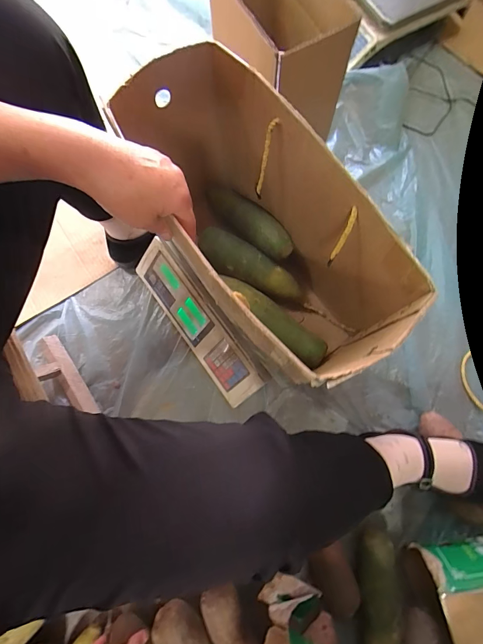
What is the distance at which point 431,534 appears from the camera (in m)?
0.572

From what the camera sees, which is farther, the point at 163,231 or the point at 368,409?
the point at 368,409

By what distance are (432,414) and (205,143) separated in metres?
0.580

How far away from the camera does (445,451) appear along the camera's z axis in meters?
0.497

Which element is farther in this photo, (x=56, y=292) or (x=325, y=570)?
(x=56, y=292)

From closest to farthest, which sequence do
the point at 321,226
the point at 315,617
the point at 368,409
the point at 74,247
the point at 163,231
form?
the point at 163,231, the point at 321,226, the point at 315,617, the point at 368,409, the point at 74,247

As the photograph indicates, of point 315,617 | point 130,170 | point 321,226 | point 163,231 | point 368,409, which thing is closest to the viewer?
point 130,170

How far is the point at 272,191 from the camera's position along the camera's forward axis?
46.2cm

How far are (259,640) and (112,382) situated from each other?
1.569 feet

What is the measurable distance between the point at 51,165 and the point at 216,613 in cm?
61.0

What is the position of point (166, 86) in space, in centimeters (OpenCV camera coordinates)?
(-8.6, -27.0, 38.2)

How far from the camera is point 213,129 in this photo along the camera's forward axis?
1.462ft

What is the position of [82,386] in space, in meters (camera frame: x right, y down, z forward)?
(-0.298, 0.121, 0.625)

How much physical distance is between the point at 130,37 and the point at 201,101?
749mm

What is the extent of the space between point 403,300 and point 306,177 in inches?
6.89

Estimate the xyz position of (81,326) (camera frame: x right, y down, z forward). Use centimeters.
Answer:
(-31.8, 1.0, 66.2)

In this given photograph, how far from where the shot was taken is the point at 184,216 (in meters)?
0.322

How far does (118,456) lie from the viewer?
0.266m

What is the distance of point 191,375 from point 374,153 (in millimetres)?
640

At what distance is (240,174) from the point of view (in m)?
0.520

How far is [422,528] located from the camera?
0.576 m

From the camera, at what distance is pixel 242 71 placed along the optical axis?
360 millimetres
